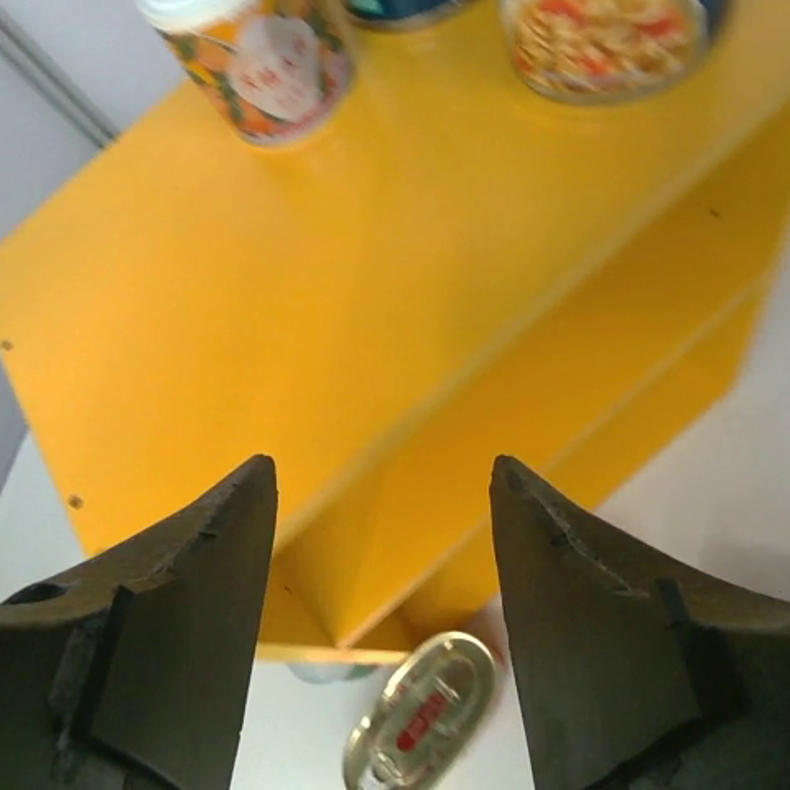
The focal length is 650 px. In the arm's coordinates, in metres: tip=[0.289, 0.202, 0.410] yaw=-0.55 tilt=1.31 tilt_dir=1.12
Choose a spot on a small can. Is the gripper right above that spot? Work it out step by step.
Small can: pixel (578, 50)
Going straight down, the gripper lands at: (446, 518)
Offset right in the image ≈ 0.060 m
Offset up in the image ≈ 0.152 m
Image right, in the arm's axes = (cos(yaw), sin(yaw)) = (cos(-0.55), sin(-0.55)) = (0.853, -0.523)
Image up, in the arm's axes = (-sin(yaw), cos(yaw)) = (0.523, 0.853)
Move = offset right × image right + offset up × image up = 0.060 × (0.853, -0.523) + 0.152 × (0.523, 0.853) = (0.131, 0.098) m
Target = tip + move = (0.289, 0.202) + (0.131, 0.098) = (0.420, 0.300) m
Distance to move = √(0.131² + 0.098²) = 0.164 m
Lined up (within 0.02 m)? 0.164 ≥ 0.02, so no
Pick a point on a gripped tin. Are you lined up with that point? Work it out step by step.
Gripped tin: pixel (433, 706)
Going straight down, the gripper lands at: (446, 518)
Offset right in the image ≈ -0.091 m
Offset up in the image ≈ -0.073 m
Image right, in the arm's axes = (cos(yaw), sin(yaw)) = (cos(-0.55), sin(-0.55)) = (0.853, -0.523)
Image up, in the arm's axes = (-sin(yaw), cos(yaw)) = (0.523, 0.853)
Move = offset right × image right + offset up × image up = -0.091 × (0.853, -0.523) + (-0.073) × (0.523, 0.853) = (-0.116, -0.015) m
Target = tip + move = (0.289, 0.202) + (-0.116, -0.015) = (0.173, 0.187) m
Distance to move = √((-0.116)² + (-0.015)²) = 0.117 m
Lined up (within 0.02 m)? 0.117 ≥ 0.02, so no
